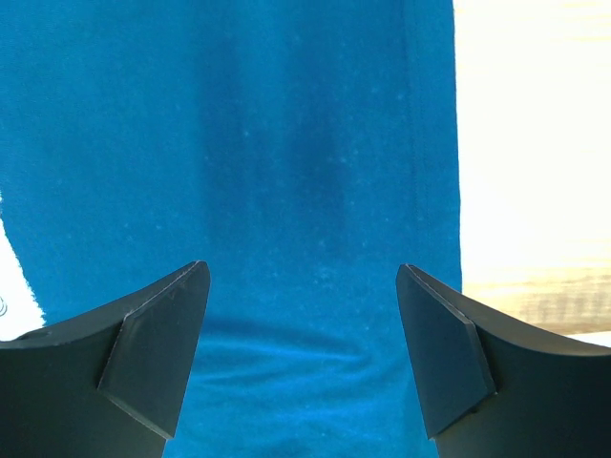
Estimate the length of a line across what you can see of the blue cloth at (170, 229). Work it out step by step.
Actual span ≈ 27.3 cm
Edge pixels: (7, 229), (458, 229)
Apparent span = 458 - 7 = 451 px
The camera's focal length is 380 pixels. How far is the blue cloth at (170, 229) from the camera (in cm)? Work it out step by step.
Depth = focal length · actual span / apparent span = 380 · 27.3 / 451 = 23.0 cm
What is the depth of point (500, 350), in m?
0.071
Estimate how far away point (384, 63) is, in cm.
19.9
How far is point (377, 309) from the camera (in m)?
0.241
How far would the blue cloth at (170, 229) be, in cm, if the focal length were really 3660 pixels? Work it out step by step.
Depth = focal length · actual span / apparent span = 3660 · 27.3 / 451 = 221.5 cm
